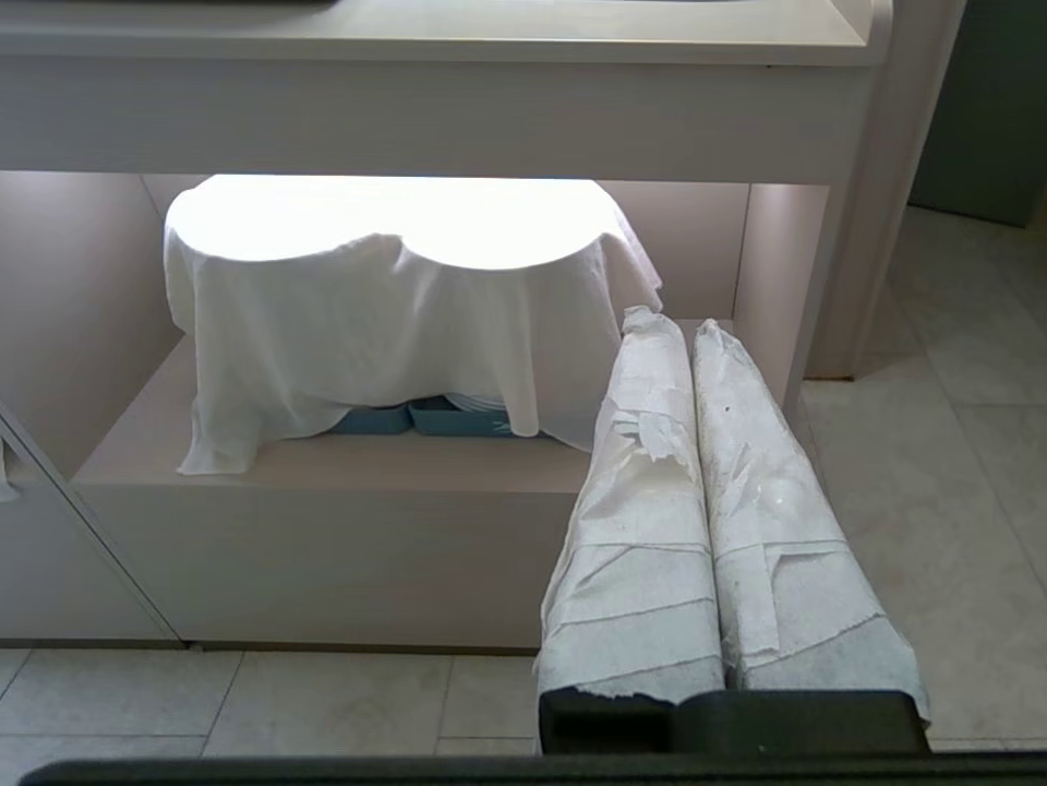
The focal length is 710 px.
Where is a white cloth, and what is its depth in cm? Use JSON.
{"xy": [374, 290], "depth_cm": 77.1}
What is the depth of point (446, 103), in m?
0.522
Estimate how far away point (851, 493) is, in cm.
135.4
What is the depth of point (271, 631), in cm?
105.4
